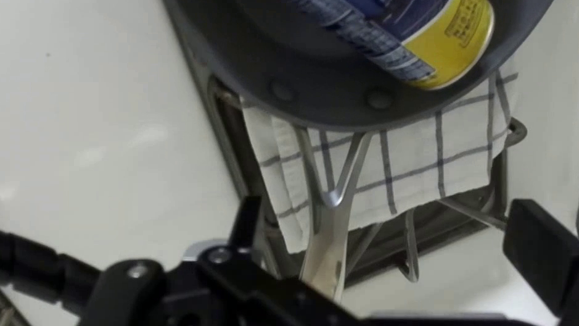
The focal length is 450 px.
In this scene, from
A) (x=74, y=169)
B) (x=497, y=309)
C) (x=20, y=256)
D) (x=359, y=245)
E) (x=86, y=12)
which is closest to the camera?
(x=20, y=256)

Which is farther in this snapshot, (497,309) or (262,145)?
(497,309)

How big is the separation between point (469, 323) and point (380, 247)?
0.295m

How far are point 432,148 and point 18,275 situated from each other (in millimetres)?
248

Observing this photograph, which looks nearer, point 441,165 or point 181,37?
point 181,37

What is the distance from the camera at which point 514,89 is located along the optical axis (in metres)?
0.295

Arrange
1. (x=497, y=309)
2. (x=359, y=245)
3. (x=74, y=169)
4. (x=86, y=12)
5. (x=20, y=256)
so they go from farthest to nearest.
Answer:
1. (x=497, y=309)
2. (x=359, y=245)
3. (x=74, y=169)
4. (x=86, y=12)
5. (x=20, y=256)

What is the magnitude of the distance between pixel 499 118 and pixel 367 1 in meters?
0.166

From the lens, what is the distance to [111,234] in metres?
0.308

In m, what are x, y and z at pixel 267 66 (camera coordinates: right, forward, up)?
(-0.011, 0.226, 0.048)

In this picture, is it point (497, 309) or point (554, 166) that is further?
point (497, 309)

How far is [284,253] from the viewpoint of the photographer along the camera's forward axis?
355mm

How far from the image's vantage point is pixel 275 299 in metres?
0.090

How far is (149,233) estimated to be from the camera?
315 mm

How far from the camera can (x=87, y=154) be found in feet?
0.915

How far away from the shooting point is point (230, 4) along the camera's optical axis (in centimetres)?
22.3

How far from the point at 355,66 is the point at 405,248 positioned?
0.197m

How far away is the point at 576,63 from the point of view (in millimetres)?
349

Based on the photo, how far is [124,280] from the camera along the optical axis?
0.101 metres

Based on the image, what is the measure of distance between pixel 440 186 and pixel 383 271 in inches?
4.50

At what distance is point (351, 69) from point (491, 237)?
0.254m

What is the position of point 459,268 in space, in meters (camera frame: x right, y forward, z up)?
(0.160, 0.421, -0.100)

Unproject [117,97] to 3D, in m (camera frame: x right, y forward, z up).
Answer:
(-0.101, 0.269, 0.038)
